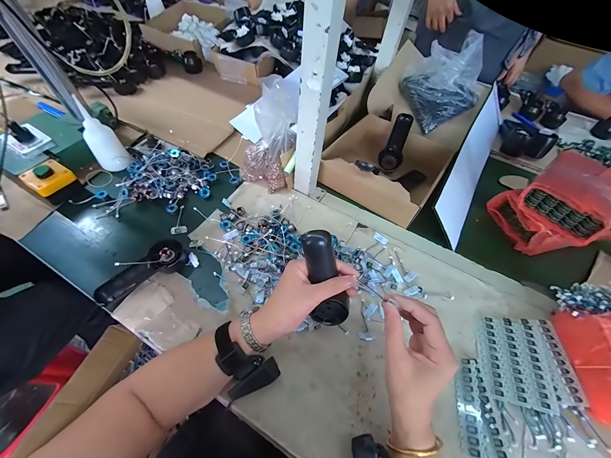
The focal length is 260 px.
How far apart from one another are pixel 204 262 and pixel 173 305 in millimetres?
92

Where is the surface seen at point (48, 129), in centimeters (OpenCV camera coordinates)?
(-59.3, -22.8, 59.6)

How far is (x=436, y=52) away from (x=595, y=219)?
1.775ft

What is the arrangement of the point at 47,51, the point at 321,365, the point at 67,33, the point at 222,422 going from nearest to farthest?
the point at 321,365
the point at 222,422
the point at 47,51
the point at 67,33

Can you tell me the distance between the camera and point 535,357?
42.3cm

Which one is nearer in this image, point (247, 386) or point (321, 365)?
point (247, 386)

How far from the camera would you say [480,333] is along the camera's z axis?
1.478 feet

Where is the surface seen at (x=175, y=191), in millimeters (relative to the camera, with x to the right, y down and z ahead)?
(-284, -81, 565)

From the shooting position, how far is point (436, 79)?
0.683 meters

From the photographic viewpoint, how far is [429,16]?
0.931 metres

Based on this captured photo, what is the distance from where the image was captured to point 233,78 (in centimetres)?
85.3

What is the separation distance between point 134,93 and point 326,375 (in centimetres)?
92.8

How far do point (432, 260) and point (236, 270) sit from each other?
0.391 meters

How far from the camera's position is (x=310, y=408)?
1.251ft

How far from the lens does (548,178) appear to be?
1.683ft

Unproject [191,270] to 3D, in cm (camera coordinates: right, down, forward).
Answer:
(-21.4, 7.7, 48.4)

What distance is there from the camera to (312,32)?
1.149ft

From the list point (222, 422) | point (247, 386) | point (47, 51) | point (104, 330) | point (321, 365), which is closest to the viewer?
point (247, 386)

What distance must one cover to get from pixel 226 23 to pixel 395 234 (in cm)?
94.5

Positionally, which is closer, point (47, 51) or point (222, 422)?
point (222, 422)

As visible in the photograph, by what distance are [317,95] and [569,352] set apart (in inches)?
23.14

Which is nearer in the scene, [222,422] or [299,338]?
[299,338]

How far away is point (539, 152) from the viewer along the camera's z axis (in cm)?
72.5
